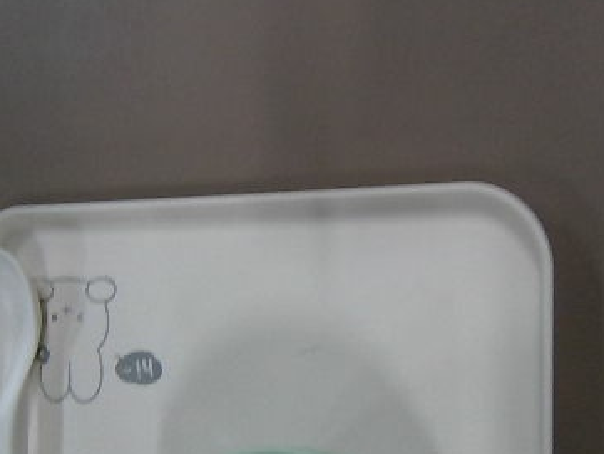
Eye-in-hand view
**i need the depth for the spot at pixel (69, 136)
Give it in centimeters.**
42.0 centimeters

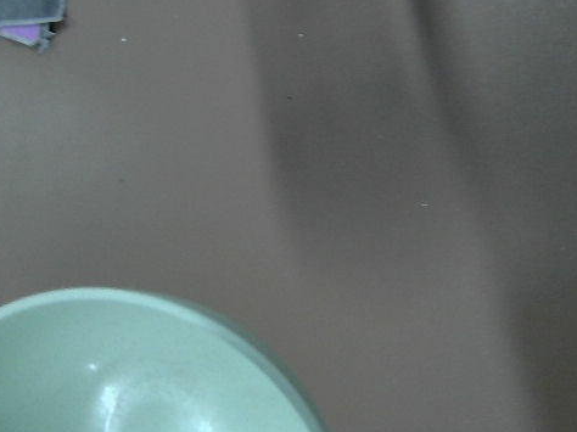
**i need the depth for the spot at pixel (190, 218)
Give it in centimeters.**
48.2 centimeters

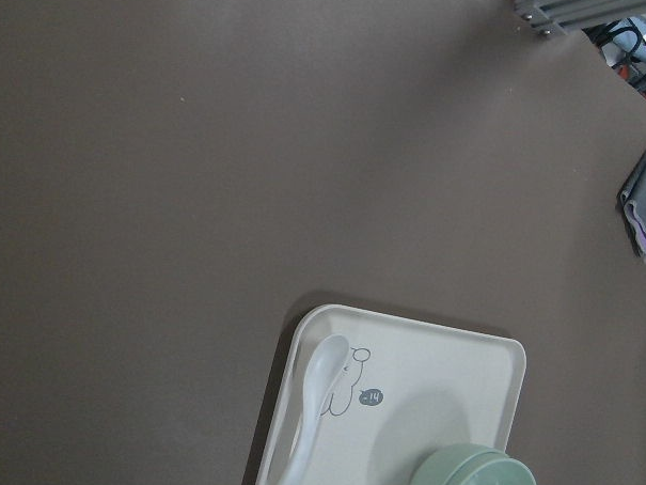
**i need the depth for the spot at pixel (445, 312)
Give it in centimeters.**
49.8 centimeters

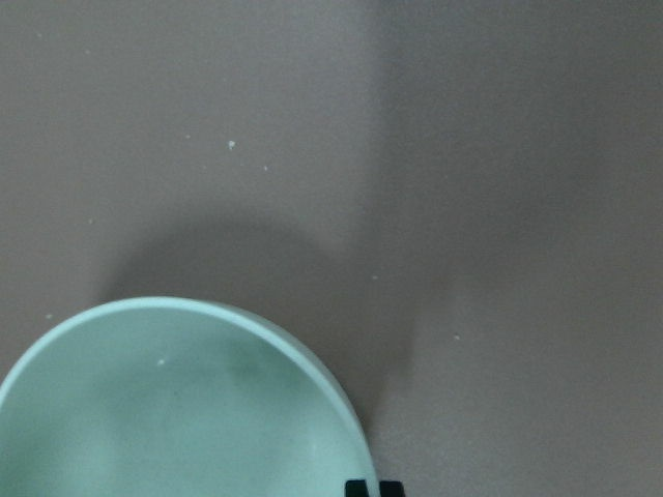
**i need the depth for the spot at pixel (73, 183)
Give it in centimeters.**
21.0 centimeters

